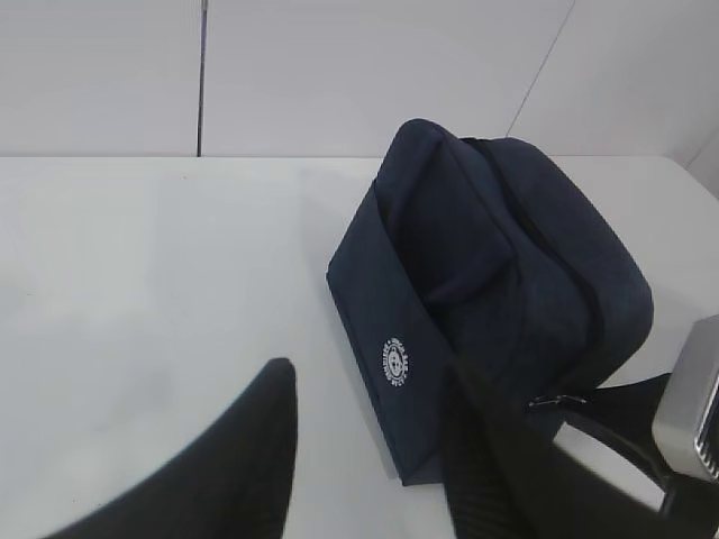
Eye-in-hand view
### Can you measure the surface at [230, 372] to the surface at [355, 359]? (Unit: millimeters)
102 mm

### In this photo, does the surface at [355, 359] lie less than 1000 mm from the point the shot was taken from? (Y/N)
Y

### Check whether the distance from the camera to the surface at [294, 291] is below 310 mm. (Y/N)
N

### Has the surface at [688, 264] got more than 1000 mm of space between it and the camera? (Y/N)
N

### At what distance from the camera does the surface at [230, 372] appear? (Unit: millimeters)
427 mm

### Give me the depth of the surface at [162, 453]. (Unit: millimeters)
374 mm

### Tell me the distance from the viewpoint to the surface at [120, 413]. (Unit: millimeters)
386 mm

